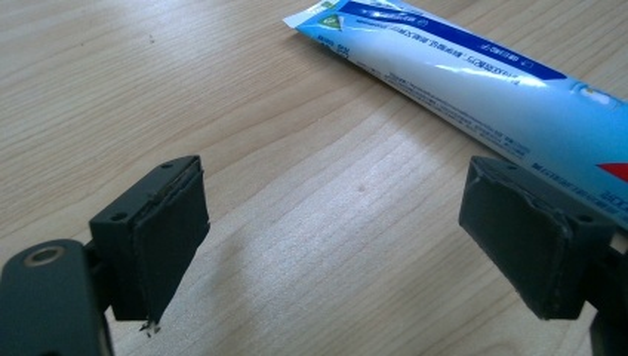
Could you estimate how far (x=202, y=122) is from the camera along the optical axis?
14.9 centimetres

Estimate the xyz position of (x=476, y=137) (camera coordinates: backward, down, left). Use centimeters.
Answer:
(-14.0, -1.8, -7.1)

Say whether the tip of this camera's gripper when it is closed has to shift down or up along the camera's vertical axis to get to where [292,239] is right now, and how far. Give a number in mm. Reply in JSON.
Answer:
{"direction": "down", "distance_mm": 22}

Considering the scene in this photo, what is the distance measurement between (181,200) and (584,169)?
0.136m

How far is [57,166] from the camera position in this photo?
13.7cm

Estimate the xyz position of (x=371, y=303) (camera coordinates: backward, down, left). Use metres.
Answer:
(-0.115, 0.045, -0.020)

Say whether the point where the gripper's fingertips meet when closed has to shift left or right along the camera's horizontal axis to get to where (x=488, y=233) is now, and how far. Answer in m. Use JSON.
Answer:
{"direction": "right", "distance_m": 0.038}

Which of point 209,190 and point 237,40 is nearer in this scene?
point 209,190

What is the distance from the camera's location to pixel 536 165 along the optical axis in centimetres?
12.6

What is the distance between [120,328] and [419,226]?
0.377 feet

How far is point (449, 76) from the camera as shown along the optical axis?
132mm

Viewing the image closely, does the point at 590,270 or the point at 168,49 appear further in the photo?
the point at 168,49

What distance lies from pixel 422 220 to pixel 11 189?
169 mm

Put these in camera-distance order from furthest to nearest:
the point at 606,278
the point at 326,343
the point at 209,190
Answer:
the point at 209,190, the point at 326,343, the point at 606,278

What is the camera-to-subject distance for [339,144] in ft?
0.476

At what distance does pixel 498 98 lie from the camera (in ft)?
0.409

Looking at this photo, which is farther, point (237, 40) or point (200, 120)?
point (237, 40)

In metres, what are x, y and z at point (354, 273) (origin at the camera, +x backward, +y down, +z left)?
(-0.120, 0.035, -0.015)

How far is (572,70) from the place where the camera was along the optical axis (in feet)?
0.557

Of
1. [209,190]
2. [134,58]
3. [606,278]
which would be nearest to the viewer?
[606,278]

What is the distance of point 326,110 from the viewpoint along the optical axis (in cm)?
15.4

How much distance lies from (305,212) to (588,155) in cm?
10.4

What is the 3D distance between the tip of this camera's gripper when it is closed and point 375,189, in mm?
29

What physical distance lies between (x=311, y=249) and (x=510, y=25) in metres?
0.175

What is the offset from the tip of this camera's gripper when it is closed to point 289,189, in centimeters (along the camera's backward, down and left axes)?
(-2.3, 0.3, 2.0)

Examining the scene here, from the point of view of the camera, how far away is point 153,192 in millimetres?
76

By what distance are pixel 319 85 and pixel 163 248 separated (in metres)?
0.113
